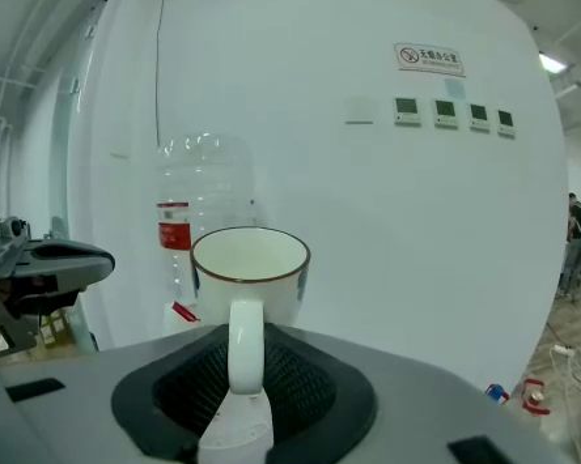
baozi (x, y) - No baozi in view.
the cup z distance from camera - 0.131 metres.
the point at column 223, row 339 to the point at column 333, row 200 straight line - 0.553 metres.
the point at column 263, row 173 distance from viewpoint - 0.616 metres.
